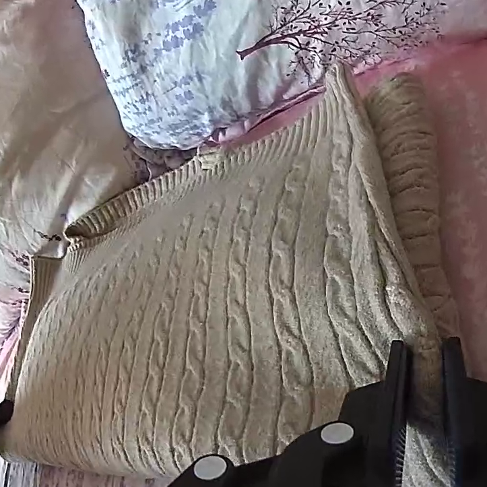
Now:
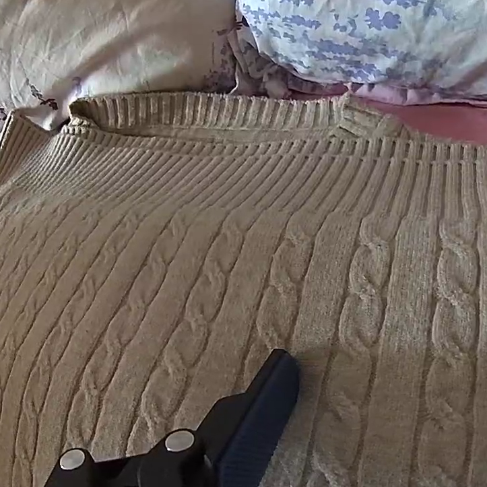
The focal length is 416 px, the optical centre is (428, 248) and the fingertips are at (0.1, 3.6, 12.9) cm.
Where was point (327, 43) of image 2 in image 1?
[173, 125]
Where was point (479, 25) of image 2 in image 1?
[227, 68]
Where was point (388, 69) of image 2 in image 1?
[210, 120]
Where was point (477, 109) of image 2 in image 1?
[286, 110]
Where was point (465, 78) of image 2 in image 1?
[251, 100]
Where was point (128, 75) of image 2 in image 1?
[89, 198]
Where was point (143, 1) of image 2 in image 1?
[74, 152]
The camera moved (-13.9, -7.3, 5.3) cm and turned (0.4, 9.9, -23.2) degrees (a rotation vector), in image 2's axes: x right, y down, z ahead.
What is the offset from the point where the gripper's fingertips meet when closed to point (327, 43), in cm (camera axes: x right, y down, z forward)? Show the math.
In image 1: (173, 125)
Lens distortion: too large to triangulate
Depth by eye ≈ 18.8 cm
Right of the camera ≈ -5.1 cm
Down from the camera ≈ -10.4 cm
From the fingertips = (right, down, depth) − fingertips = (-5.1, -10.4, 18.8) − (0.1, 3.6, 12.9) = (-5.2, -14.0, 5.9) cm
Between the fingers? no
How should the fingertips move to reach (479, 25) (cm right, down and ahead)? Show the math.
In image 1: (227, 68)
Lens distortion: too large to triangulate
Depth by eye ≈ 16.7 cm
Right of the camera ≈ 2.3 cm
Down from the camera ≈ -10.0 cm
From the fingertips = (right, down, depth) − fingertips = (2.3, -10.0, 16.7) − (0.1, 3.6, 12.9) = (2.2, -13.6, 3.8) cm
Between the fingers? no
